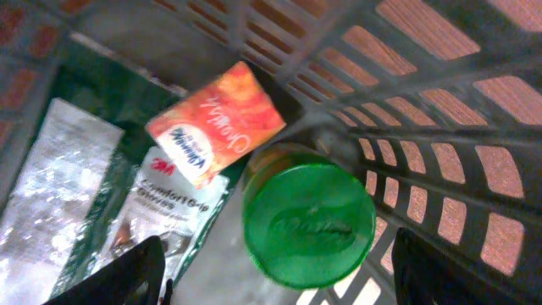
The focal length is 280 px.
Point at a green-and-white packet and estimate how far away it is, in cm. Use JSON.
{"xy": [169, 203], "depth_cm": 17.0}
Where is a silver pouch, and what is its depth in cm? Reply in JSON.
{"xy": [51, 195], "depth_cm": 16.4}
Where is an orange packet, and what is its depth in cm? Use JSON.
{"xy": [215, 123], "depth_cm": 15.1}
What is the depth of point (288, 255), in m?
0.12
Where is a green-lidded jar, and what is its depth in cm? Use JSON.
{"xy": [309, 222], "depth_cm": 11.9}
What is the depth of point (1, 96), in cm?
15.3
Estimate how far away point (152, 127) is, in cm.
14.6
